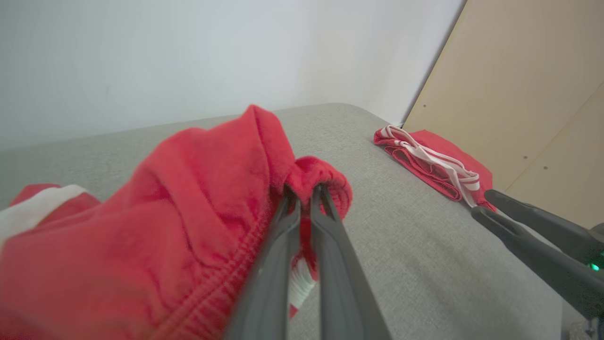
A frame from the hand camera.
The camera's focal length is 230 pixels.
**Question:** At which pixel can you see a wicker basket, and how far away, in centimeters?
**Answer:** I can't spot any wicker basket.

